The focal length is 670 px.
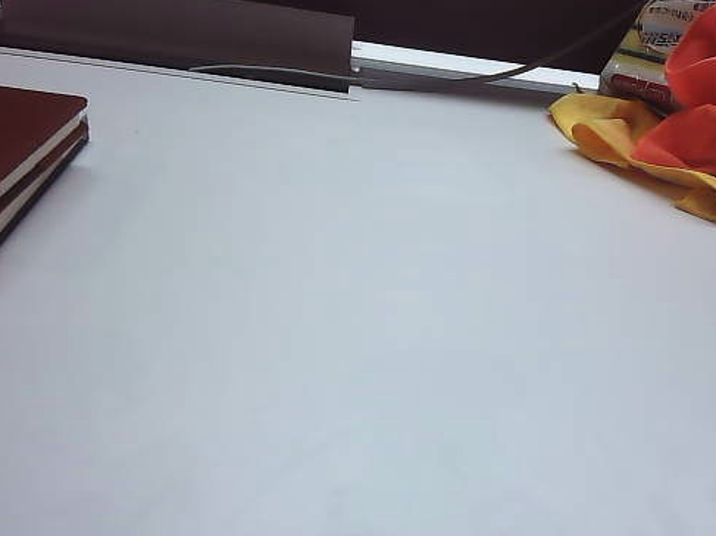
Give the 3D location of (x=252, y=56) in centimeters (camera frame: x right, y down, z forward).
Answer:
(-11.5, -23.2, 75.4)

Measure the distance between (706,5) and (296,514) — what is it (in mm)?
643

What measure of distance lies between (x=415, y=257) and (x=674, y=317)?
0.168 m

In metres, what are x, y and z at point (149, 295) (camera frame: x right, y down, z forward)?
(-0.111, 0.015, 0.367)

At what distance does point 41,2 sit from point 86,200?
15.74 inches

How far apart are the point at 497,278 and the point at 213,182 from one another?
0.215 metres

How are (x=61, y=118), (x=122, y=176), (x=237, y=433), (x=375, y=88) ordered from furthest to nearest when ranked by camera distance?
1. (x=375, y=88)
2. (x=122, y=176)
3. (x=61, y=118)
4. (x=237, y=433)

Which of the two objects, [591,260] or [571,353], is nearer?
[571,353]

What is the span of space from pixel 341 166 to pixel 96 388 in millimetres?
291

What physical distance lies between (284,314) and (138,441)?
108 millimetres

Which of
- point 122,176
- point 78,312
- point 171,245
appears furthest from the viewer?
point 122,176

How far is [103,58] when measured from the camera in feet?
2.275

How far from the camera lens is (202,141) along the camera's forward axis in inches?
21.68

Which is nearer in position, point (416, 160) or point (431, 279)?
point (431, 279)

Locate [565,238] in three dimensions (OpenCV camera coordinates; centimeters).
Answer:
(15.2, -2.2, 48.3)

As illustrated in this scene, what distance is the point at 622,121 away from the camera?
66.2cm

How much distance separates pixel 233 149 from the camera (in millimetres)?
547

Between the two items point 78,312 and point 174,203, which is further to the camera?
point 174,203

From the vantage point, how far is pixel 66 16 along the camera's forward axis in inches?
28.99

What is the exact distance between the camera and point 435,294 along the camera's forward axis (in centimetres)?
40.1

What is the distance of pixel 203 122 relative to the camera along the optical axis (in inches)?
23.01

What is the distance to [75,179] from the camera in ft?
1.538

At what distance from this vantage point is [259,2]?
743 millimetres
